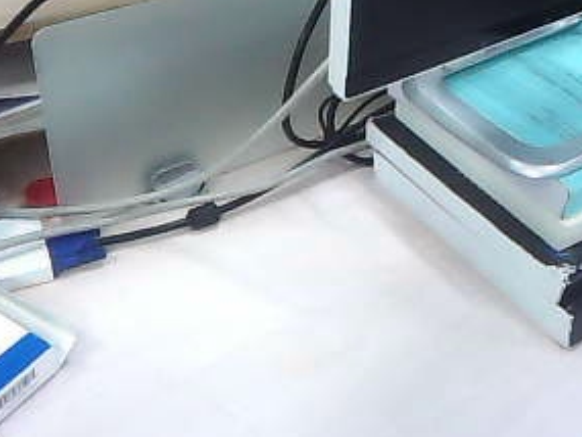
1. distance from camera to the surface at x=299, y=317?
0.620m
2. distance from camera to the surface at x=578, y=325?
0.597m
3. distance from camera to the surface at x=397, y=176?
0.703m
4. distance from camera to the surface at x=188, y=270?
0.653m
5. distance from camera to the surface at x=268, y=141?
0.733m
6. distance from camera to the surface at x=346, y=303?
0.631m
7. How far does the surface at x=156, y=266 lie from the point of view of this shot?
0.656m
